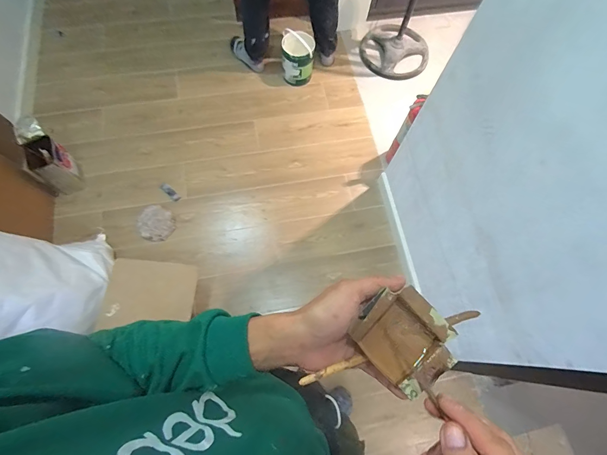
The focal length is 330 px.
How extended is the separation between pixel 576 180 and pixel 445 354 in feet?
1.80

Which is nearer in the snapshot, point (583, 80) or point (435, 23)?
point (583, 80)

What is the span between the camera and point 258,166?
5.662 ft

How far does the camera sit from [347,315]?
30.4cm

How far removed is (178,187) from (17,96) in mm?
1115

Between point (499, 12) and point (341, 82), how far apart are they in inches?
48.52

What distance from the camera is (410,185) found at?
141.3cm

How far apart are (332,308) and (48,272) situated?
3.569 ft

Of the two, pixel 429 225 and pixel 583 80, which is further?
pixel 429 225

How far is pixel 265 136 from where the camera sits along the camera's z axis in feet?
5.94

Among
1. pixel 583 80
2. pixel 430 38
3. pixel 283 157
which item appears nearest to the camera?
pixel 583 80

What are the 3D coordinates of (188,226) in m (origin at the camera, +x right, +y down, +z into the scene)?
(-0.560, -0.007, 1.594)

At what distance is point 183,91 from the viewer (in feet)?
6.16

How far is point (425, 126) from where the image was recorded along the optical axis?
1193 millimetres

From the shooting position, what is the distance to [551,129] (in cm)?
67.8

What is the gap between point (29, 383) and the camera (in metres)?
0.25

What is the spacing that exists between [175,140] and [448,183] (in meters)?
1.40

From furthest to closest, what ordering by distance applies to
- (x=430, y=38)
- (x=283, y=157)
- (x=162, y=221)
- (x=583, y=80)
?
1. (x=430, y=38)
2. (x=283, y=157)
3. (x=162, y=221)
4. (x=583, y=80)

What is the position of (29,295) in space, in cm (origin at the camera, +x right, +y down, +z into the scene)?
(-80.1, 19.8, 96.0)

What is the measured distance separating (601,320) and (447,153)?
63.4 centimetres

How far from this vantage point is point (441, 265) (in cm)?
121.8

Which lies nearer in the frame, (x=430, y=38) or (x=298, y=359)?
(x=298, y=359)

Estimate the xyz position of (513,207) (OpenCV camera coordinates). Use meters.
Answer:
(0.522, -0.049, 0.817)
